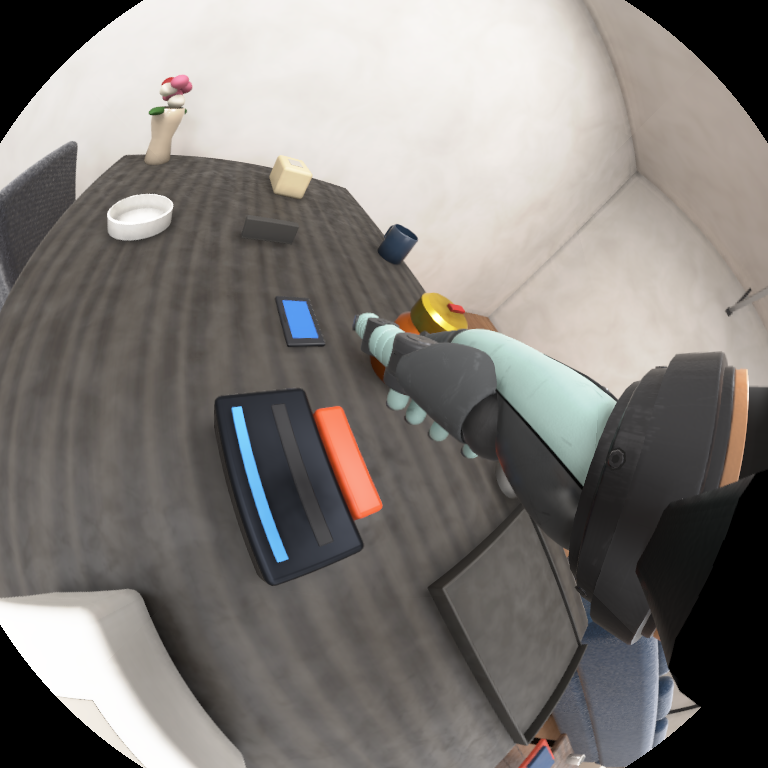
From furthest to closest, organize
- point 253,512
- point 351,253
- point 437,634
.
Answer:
point 351,253 > point 437,634 > point 253,512

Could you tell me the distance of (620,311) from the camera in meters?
1.971

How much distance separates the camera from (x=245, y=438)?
0.213 m

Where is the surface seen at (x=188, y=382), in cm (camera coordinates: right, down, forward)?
(-23.8, -0.2, 27.4)

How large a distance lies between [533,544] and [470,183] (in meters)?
1.887

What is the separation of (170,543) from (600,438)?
31.8cm

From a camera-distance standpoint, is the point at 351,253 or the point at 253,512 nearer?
the point at 253,512

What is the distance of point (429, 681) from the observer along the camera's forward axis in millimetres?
197

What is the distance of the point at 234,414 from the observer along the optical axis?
8.60 inches

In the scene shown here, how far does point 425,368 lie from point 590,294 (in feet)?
10.397

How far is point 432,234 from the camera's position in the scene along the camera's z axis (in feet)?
5.579

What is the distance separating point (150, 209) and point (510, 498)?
990mm

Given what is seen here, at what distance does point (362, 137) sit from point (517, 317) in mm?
2648

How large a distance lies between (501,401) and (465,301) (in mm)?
2883

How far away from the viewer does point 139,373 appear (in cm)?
23.8

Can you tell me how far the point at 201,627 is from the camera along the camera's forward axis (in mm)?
142

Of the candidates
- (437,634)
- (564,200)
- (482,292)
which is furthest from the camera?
(482,292)

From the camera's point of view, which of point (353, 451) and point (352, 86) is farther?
point (352, 86)

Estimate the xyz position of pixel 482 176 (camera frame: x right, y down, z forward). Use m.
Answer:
(0.639, -1.346, 1.333)

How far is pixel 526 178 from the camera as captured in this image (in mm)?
1406

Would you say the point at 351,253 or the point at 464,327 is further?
the point at 351,253

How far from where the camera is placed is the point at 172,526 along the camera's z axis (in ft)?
0.610

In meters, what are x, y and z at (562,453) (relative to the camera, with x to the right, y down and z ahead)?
(0.036, 0.014, 0.046)
